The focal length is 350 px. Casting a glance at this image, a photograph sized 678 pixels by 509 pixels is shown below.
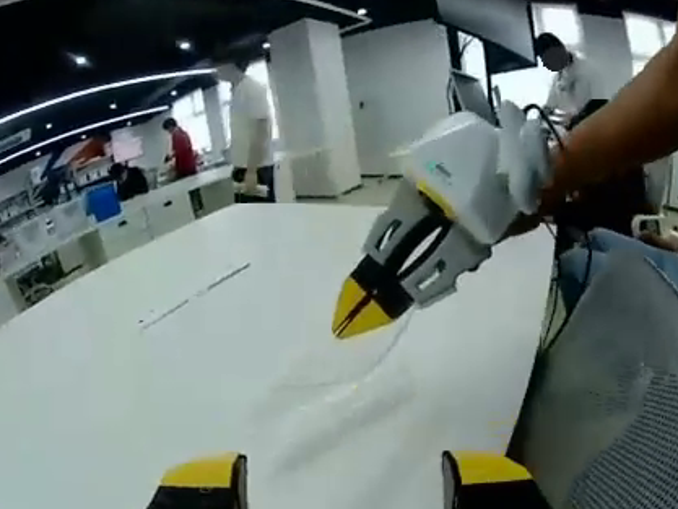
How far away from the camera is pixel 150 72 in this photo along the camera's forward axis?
428.6 cm

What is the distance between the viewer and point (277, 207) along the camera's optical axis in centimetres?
125.5

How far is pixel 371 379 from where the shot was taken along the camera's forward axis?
36.6 centimetres

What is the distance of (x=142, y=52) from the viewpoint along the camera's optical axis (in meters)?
3.694

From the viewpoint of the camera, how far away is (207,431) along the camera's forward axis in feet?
1.033

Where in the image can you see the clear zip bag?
(340, 376)

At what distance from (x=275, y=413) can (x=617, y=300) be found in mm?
368

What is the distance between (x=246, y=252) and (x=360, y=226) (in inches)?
11.57

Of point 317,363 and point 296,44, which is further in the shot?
point 296,44

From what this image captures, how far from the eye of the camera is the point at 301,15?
3.999 metres

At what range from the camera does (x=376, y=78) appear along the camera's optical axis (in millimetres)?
4643

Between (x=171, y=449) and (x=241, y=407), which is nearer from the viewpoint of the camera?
(x=171, y=449)

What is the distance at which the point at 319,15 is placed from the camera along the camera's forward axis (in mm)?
4040

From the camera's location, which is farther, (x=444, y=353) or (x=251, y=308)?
(x=251, y=308)

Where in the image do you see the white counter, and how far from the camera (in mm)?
[56,408], 349 mm

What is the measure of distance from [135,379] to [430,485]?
41.0 cm

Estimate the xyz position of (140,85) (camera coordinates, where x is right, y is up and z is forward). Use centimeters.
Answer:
(-326.0, 293.1, 457.1)

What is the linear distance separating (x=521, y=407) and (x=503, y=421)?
0.097 ft

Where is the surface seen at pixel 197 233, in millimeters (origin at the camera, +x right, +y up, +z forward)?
(-483, 82, 1116)
